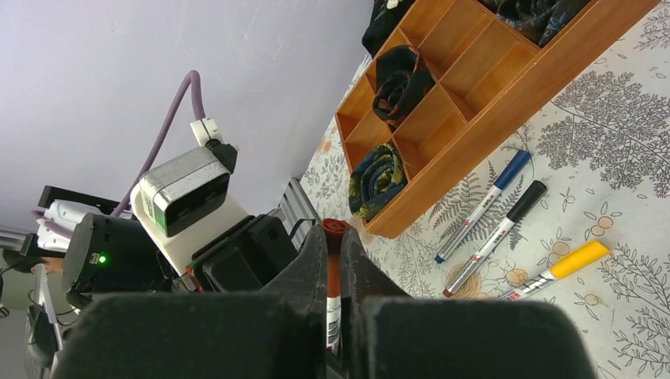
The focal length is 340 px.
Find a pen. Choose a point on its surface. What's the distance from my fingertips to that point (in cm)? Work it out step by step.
Where the fingertips would meet: pixel (335, 233), depth ~ 14.9 cm
Pen: pixel (517, 162), depth ~ 32.0 cm
Forward = object depth - fingertip depth = 32.0 - 14.9 = 17.1 cm
Right of the fingertips ~ 17.0 cm
Down from the fingertips ~ -4.7 cm
Straight-line distance = sqrt(forward**2 + right**2 + down**2) = sqrt(17.1**2 + 17.0**2 + (-4.7)**2) = 24.6 cm
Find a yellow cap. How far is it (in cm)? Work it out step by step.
Position in the image: (592, 252)
Opposite edges: (552, 273), (602, 245)
Size in pixels = sqrt((602 - 552)**2 + (273 - 245)**2) = 57 px
Actual size ~ 4.0 cm
Distance = focal length * actual size / size in pixels = 340 * 4.0 / 57 = 23.9 cm
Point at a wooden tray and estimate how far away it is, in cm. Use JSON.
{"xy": [498, 76], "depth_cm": 37.5}
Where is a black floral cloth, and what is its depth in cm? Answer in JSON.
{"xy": [415, 86], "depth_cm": 39.4}
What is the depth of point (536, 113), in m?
0.33
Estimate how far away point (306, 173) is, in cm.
73.8
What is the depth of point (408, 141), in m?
0.44
